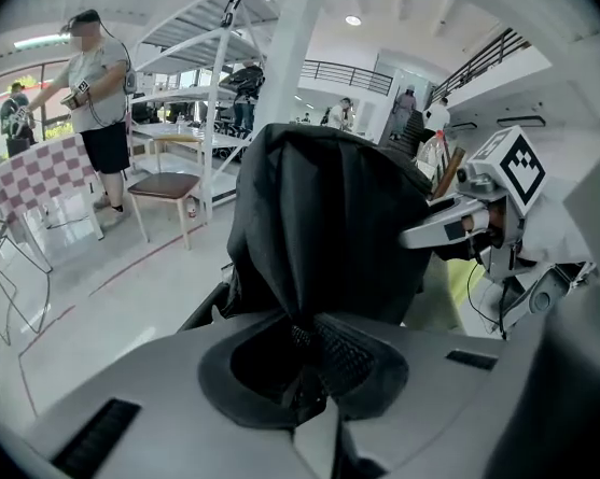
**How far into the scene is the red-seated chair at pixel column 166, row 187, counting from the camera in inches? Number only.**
31.0

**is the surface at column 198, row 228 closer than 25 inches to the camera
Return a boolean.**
false

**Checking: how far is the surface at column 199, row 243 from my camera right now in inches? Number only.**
44.3

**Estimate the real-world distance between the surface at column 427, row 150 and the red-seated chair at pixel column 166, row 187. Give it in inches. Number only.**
53.0

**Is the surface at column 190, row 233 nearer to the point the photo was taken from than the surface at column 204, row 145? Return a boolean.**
false

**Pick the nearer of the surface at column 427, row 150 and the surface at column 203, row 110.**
surface at column 427, row 150

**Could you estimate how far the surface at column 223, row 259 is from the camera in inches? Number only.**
42.9

